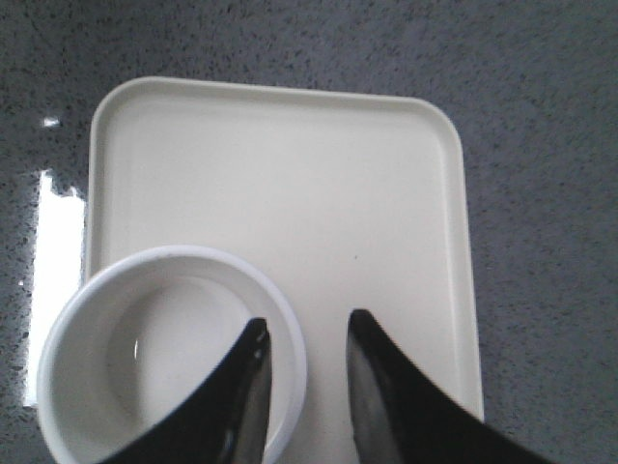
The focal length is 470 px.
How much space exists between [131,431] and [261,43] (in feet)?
0.752

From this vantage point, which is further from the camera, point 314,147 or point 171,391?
point 314,147

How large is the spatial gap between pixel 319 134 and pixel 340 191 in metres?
0.038

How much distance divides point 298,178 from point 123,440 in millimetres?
163

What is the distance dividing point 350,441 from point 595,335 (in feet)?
0.603

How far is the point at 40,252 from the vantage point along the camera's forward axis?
0.248 meters

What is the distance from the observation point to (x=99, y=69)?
27.2 cm

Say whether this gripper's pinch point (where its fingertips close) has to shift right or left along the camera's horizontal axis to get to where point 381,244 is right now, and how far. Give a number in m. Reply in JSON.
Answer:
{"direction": "right", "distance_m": 0.044}

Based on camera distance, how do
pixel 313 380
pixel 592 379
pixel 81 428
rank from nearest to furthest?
pixel 81 428 < pixel 313 380 < pixel 592 379

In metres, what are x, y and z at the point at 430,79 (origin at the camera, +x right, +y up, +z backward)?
(0.084, 0.096, -0.324)

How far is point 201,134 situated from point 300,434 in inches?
6.99

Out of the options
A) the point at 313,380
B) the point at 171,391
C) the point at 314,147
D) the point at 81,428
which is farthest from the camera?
the point at 314,147

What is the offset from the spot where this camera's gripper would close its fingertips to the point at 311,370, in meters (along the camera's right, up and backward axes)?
(0.000, -0.053, -0.153)

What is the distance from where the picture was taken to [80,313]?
0.189 m

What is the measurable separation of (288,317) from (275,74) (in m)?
0.160

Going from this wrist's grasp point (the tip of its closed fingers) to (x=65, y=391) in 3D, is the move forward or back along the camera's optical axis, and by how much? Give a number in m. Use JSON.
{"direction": "forward", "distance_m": 0.072}

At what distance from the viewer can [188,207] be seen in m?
0.268

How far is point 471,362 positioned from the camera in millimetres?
286

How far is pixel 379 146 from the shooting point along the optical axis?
0.304 meters

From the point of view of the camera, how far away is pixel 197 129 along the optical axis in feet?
0.910

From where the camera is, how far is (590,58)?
1.185ft

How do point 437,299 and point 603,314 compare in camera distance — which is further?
point 603,314

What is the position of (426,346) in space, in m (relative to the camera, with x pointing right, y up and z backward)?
(0.072, -0.076, -0.288)

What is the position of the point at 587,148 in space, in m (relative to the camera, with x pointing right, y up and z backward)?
(0.203, 0.052, -0.347)

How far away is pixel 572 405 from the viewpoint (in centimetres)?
30.9

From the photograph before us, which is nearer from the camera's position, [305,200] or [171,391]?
[171,391]

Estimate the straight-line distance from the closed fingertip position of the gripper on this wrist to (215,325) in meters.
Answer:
0.154
